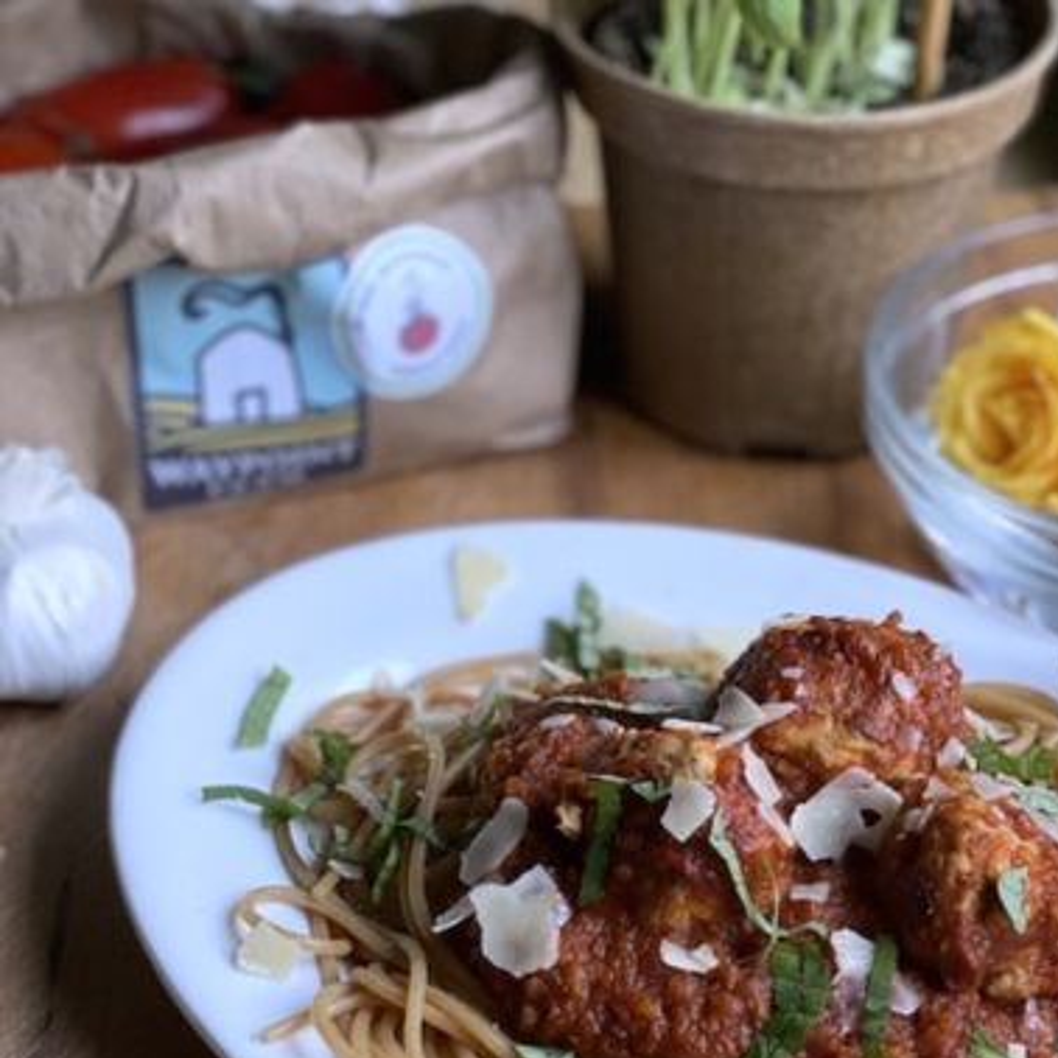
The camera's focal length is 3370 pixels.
How far is the red tomato at (x=132, y=107) from where the picture was taken? Tell me briefly. Answer: Somewhere near 93.0 cm.
between point (x=586, y=911) and the paper bag label at (x=239, y=382) which is further from camera
Tell me briefly. Answer: The farther one is the paper bag label at (x=239, y=382).
I want to know how far the paper bag label at (x=239, y=382) is from the green herb sprig at (x=779, y=1028). Tell me briefly. Answer: It comes to 29.3 cm.
Using depth, how far is point (x=1034, y=989) from the red tomato at (x=132, y=107)? Tell me briefly. Answer: approx 39.9 cm
How far into the scene is the green herb sprig at (x=779, y=1028), counting from the camera? Tell me briefly. Answer: About 67.5 cm.
